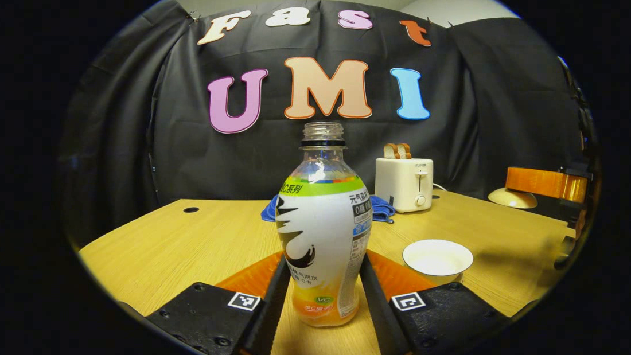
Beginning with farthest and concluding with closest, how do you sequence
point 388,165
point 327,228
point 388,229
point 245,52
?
point 245,52 > point 388,165 > point 388,229 > point 327,228

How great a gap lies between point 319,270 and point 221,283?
6.1 cm

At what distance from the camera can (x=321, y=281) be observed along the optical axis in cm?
9.9

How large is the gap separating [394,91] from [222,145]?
76.0 centimetres

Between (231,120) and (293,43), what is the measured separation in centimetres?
48.1

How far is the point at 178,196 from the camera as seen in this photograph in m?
0.621

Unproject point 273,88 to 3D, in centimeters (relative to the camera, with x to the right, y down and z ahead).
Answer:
(-17.0, -39.8, 63.8)

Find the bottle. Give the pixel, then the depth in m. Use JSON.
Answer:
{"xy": [322, 238], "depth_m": 0.089}

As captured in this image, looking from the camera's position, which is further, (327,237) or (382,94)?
(382,94)

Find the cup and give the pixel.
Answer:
(437, 258)

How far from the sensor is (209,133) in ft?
2.116

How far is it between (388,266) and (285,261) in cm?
7.2

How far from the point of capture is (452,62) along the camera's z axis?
0.604 meters

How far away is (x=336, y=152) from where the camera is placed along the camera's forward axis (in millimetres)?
105

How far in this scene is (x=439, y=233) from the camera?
0.285 m

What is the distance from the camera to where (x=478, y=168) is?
24.24 inches

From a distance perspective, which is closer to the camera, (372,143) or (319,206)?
(319,206)

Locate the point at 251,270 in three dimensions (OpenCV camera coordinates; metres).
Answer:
(-0.043, 0.070, 0.102)

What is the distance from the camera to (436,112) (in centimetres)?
64.5
